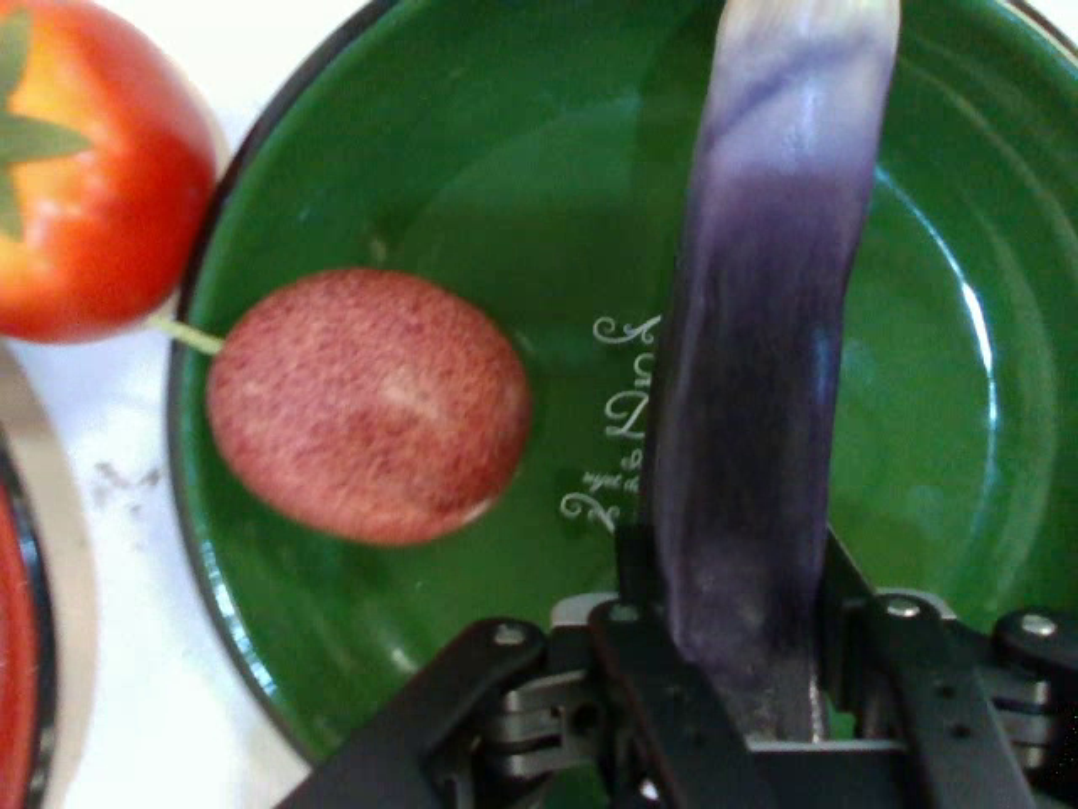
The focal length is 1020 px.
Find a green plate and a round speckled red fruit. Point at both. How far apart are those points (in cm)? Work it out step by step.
Green plate: pixel (489, 147), depth ≈ 24.5 cm
Round speckled red fruit: pixel (368, 403), depth ≈ 19.7 cm
Difference in the image plane ≈ 6.5 cm
Depth difference = 24.5 − 19.7 = 4.8 cm
Total distance = √(difference in the image plane² + depth difference²) = √(6.5² + 4.8²) = 8.1 cm
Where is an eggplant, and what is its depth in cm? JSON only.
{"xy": [787, 142], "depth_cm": 15.8}
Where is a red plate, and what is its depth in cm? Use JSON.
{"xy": [27, 653], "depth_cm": 23.4}
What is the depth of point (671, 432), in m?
0.166
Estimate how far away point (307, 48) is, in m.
0.250
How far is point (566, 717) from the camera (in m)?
0.134
